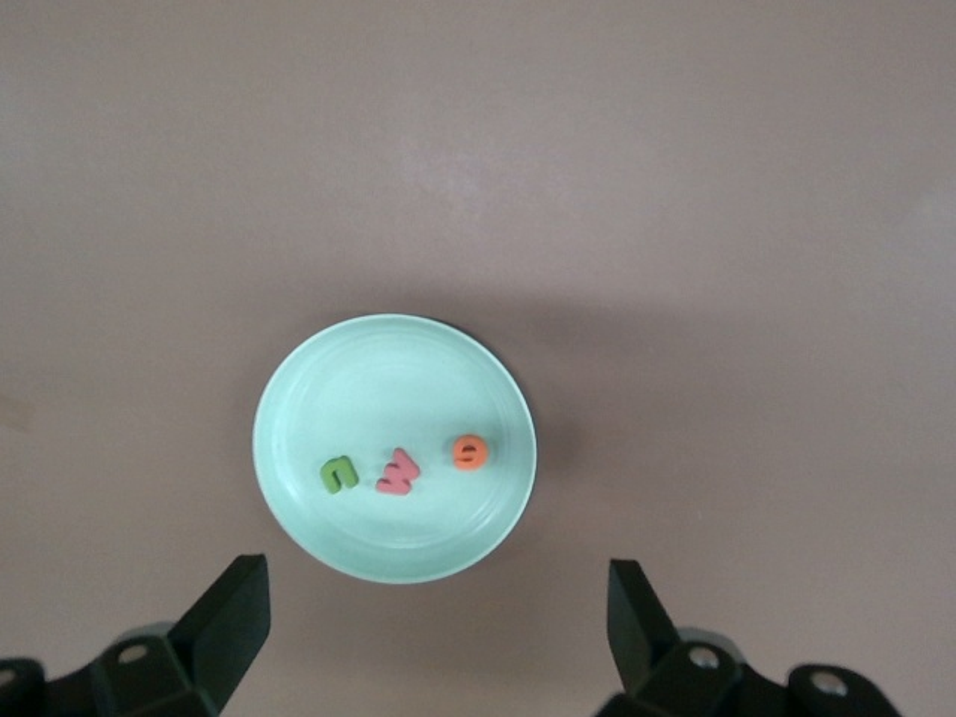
Relative to the gripper, how far over to the left or right is the blue plate at pixel <377, 384>?

2.4 inches left

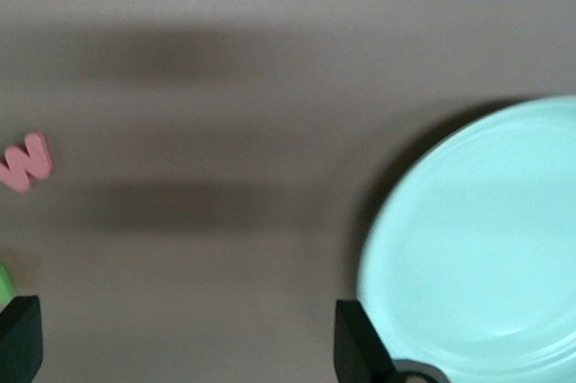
Relative to the gripper, how far over to the left or right is the blue plate at pixel <496, 280>?

7.0 inches right

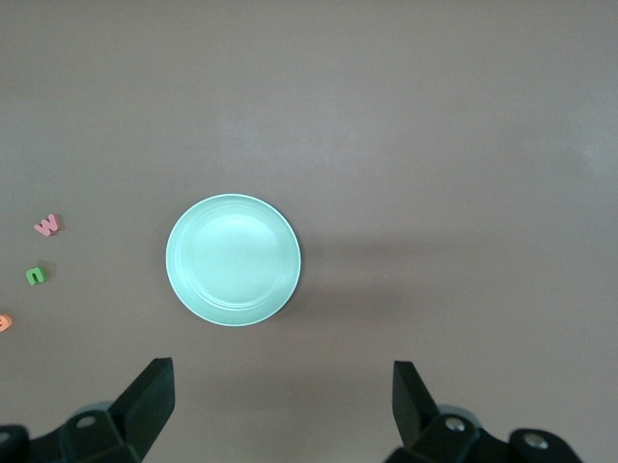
Relative to the gripper, how far over to the left or right is the blue plate at pixel <233, 256>?

4.1 inches left

